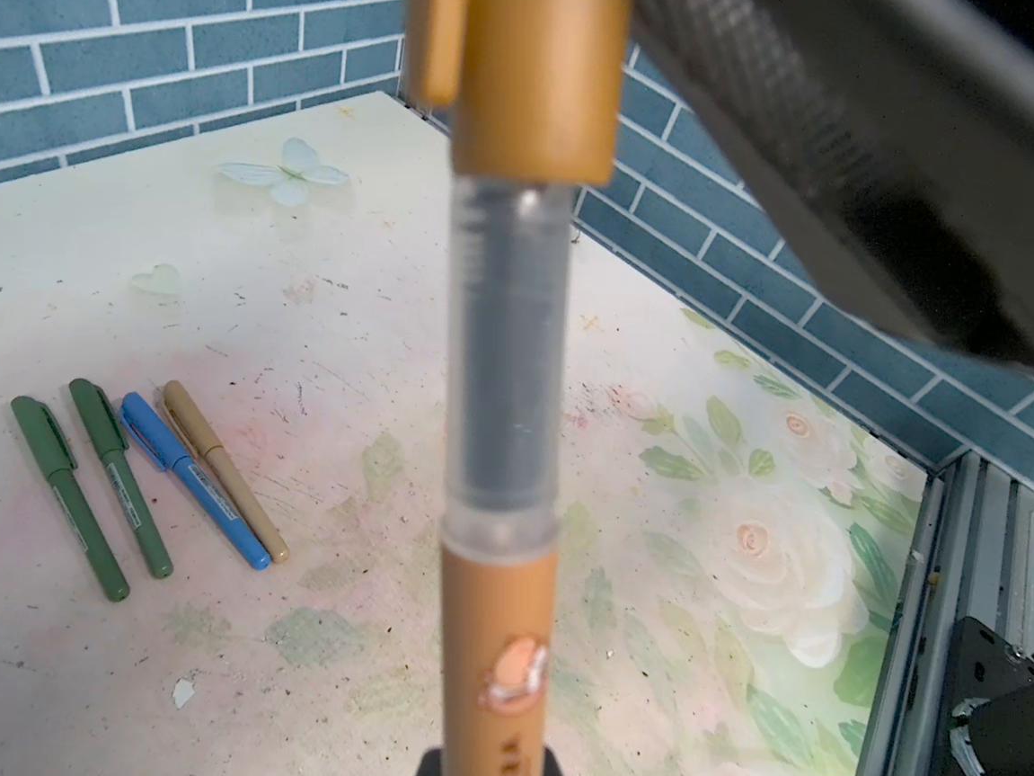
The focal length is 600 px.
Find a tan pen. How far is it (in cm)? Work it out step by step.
Pixel: (185, 415)
Opposite edges: (165, 385), (280, 562)
Apparent size = √((280 - 165)² + (562 - 385)²) = 211 px
True size ≈ 13.5 cm
Distance from the camera = focal length × true size / apparent size = 600 × 13.5 / 211 = 38.4 cm
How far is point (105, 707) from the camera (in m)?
0.284
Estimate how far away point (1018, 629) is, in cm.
46.7
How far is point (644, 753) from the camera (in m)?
0.336
